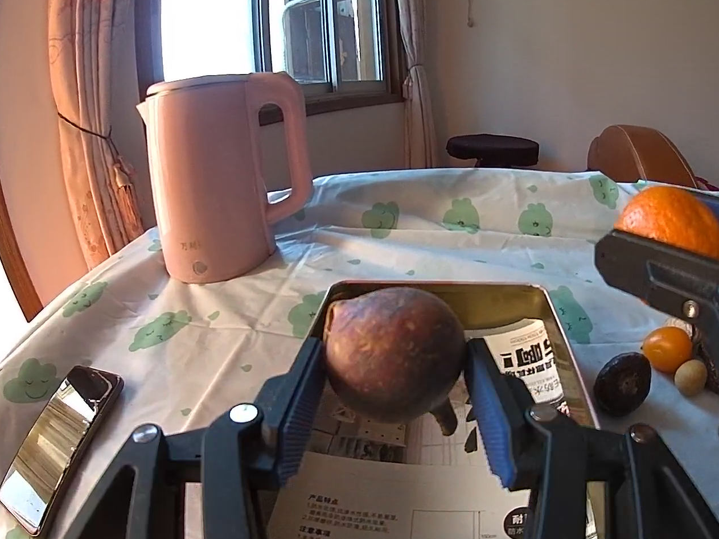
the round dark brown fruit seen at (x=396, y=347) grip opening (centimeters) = 4.4
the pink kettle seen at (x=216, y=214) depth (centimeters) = 32.0
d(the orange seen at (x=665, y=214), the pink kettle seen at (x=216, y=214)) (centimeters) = 35.7
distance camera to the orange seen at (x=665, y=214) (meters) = 0.081
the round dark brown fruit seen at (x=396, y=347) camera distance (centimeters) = 9.8
